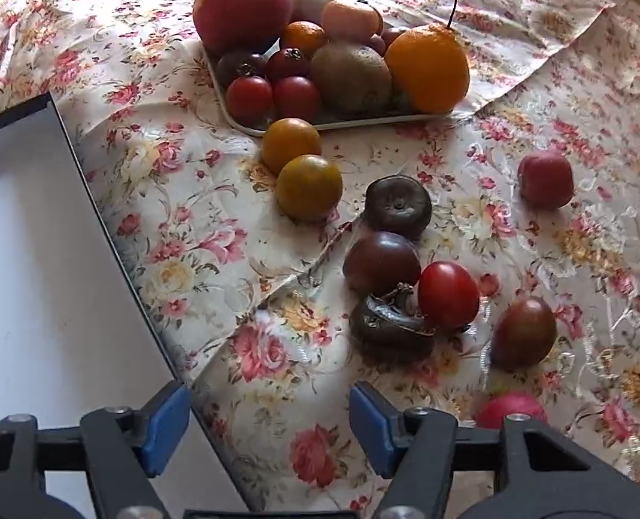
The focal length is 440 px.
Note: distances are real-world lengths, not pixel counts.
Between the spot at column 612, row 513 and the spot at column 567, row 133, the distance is 15 in.
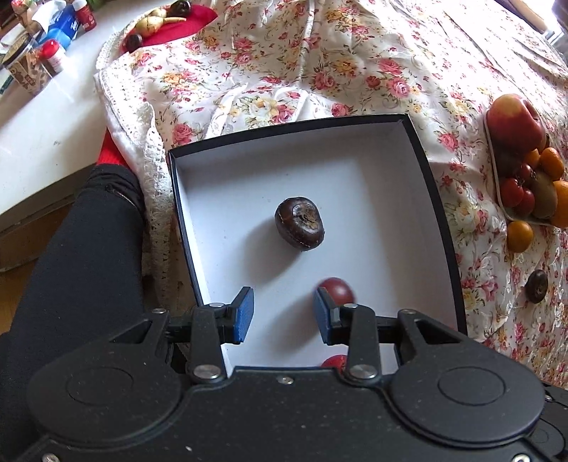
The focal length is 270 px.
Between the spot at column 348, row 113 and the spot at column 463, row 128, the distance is 5 in.
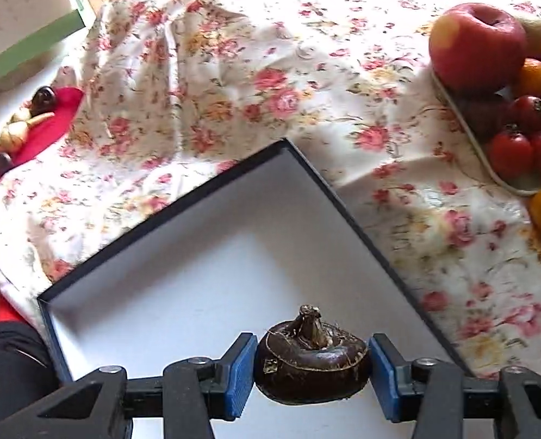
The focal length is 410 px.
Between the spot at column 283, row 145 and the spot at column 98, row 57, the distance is 16 in.
